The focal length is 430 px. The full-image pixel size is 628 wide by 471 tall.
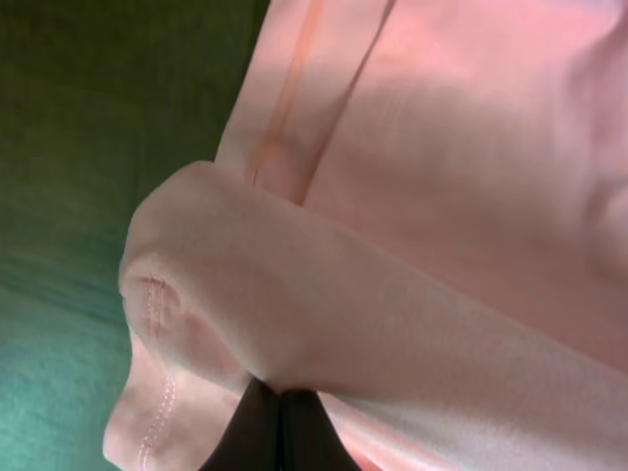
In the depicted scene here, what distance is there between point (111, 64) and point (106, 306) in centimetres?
9.9

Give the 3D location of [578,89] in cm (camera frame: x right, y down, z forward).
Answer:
(9.6, -5.3, 15.9)

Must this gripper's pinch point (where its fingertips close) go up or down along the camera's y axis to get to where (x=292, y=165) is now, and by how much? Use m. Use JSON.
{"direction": "up", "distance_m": 0.061}

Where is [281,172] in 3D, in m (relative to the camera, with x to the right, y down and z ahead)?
(-0.013, -0.025, 0.166)

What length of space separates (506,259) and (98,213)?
0.165m

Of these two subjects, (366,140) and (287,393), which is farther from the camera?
(366,140)

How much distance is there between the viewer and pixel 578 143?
6.39 inches

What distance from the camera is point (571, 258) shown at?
16.9 cm

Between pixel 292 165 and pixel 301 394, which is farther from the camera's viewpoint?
pixel 292 165

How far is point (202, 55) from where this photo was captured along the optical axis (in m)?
0.162

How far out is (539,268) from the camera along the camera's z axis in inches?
6.69

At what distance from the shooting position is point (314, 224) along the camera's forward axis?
6.47 inches

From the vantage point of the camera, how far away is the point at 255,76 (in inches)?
6.37

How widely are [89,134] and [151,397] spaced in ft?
0.361

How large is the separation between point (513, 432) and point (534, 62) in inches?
5.38

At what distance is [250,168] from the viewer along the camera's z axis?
6.49 inches

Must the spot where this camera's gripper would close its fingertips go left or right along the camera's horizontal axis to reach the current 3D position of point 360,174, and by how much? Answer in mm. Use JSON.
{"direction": "right", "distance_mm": 25}

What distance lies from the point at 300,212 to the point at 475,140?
0.072 metres

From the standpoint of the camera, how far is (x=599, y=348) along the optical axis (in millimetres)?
170

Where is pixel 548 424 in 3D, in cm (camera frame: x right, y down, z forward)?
(8.8, 7.1, 16.4)

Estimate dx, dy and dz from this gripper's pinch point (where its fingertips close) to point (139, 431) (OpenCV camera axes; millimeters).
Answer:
(-65, 47, 76)

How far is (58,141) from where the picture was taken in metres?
0.168

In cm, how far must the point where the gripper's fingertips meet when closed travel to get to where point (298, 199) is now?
8.7

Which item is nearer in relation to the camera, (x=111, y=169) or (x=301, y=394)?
(x=301, y=394)

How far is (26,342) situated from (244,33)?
0.159 meters
